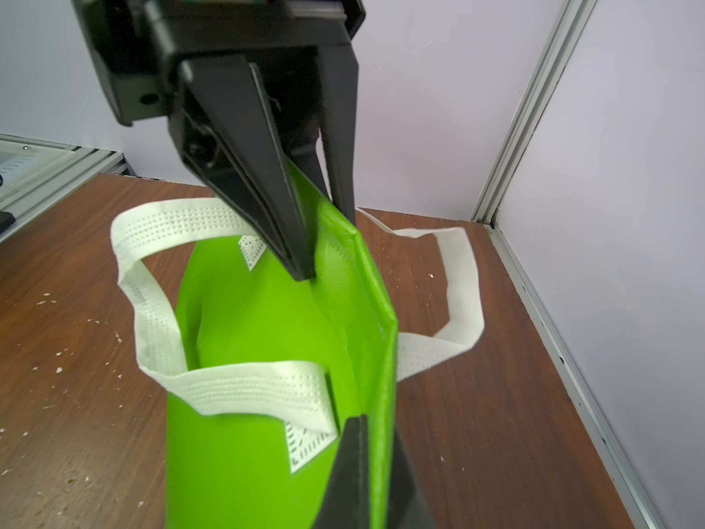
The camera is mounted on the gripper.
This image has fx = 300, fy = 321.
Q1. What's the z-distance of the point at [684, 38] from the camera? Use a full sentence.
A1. In this image, the depth of the point at [684, 38] is roughly 29.1 cm.

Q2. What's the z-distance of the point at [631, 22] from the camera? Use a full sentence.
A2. In this image, the depth of the point at [631, 22] is roughly 35.2 cm.

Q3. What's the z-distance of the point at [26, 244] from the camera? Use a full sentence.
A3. In this image, the depth of the point at [26, 244] is roughly 40.5 cm.

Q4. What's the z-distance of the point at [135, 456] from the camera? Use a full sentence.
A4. In this image, the depth of the point at [135, 456] is roughly 25.0 cm.

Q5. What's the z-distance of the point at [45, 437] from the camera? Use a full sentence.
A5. In this image, the depth of the point at [45, 437] is roughly 25.2 cm.

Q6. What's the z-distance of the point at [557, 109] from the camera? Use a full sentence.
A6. In this image, the depth of the point at [557, 109] is roughly 45.6 cm.

